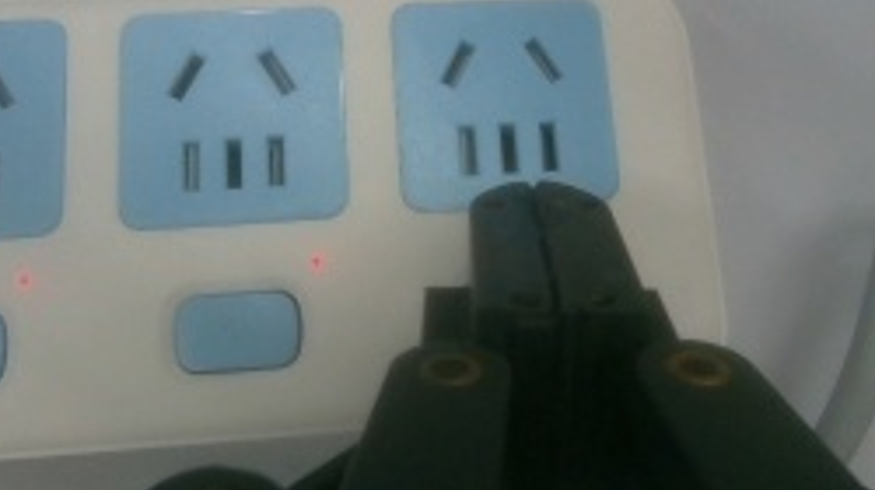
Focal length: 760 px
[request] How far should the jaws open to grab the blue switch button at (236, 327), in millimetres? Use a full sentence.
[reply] To grasp the blue switch button at (236, 327), the gripper must open about 12 millimetres.
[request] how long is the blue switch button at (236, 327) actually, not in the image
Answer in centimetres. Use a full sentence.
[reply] Along its longest axis, the blue switch button at (236, 327) measures 1.8 centimetres.
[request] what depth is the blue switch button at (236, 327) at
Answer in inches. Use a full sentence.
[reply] Along the camera's viewing axis, the blue switch button at (236, 327) is 4.4 inches out.
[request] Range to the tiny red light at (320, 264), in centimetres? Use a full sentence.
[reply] The z-distance from the camera to the tiny red light at (320, 264) is 11.4 centimetres.
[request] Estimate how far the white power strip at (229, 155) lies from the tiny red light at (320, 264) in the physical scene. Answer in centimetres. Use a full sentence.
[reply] The actual distance between the tiny red light at (320, 264) and the white power strip at (229, 155) is close to 2.2 centimetres.
